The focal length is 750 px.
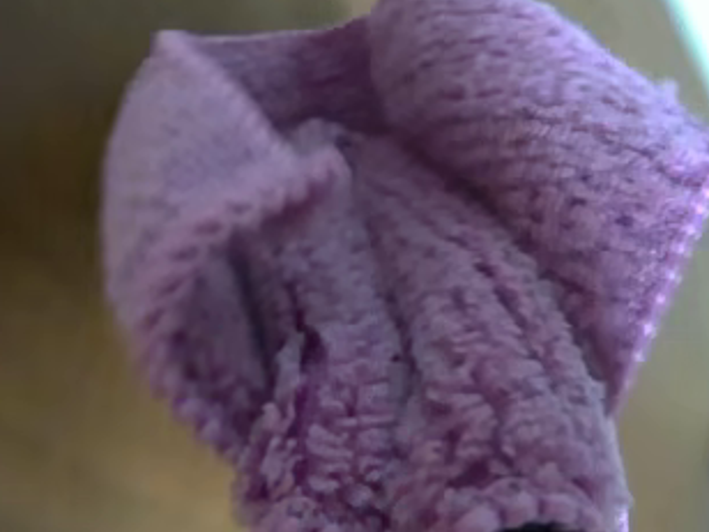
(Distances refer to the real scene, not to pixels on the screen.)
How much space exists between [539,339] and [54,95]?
0.407ft

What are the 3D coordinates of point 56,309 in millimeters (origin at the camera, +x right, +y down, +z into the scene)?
(-62, 9, 165)

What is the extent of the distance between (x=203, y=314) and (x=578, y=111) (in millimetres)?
54

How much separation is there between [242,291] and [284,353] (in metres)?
0.010

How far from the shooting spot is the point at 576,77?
0.099 m

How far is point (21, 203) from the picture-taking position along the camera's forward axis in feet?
0.524

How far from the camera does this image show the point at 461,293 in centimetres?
8.5

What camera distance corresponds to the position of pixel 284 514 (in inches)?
2.92

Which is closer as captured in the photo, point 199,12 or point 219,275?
point 219,275

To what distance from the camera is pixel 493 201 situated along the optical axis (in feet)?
0.321

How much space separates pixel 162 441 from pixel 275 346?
0.105m

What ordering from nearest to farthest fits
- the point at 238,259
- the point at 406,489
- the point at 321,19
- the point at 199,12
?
1. the point at 406,489
2. the point at 238,259
3. the point at 199,12
4. the point at 321,19

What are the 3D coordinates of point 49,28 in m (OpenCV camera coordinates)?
(-0.061, -0.048, 0.163)

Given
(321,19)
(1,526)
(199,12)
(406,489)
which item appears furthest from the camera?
(321,19)

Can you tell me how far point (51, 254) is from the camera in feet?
0.539

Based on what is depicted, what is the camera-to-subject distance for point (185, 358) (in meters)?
0.086

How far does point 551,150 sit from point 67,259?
0.368ft

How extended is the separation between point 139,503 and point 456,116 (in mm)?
124

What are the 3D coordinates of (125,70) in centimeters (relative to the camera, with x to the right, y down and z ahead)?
(-5.0, -4.3, 17.5)

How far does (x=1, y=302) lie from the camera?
157 mm

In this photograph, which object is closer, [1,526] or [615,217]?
[615,217]

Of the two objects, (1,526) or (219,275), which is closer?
(219,275)

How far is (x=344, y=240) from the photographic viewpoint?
0.096 m
